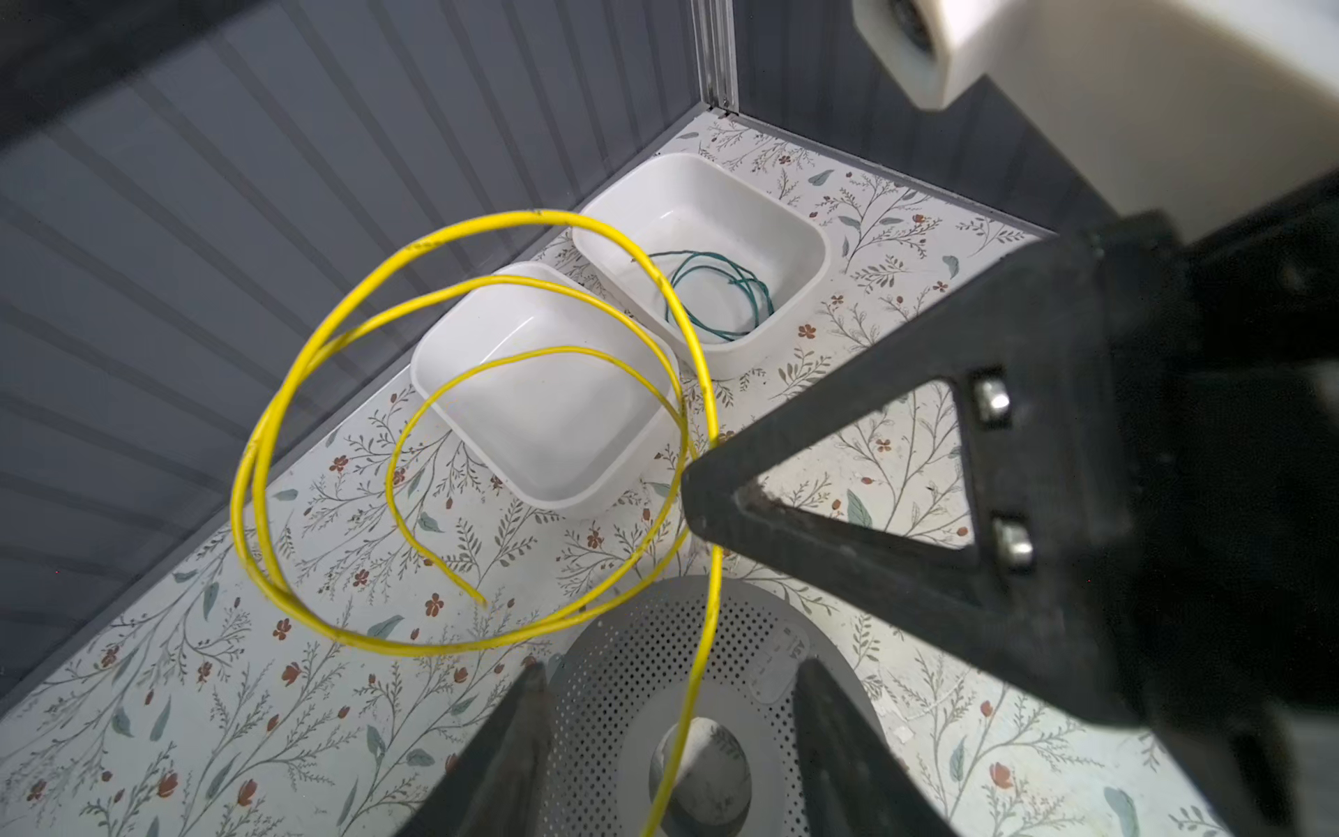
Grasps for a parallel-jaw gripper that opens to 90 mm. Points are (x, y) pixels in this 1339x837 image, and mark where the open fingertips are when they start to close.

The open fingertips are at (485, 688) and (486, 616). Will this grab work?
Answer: Yes

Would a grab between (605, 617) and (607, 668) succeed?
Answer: No

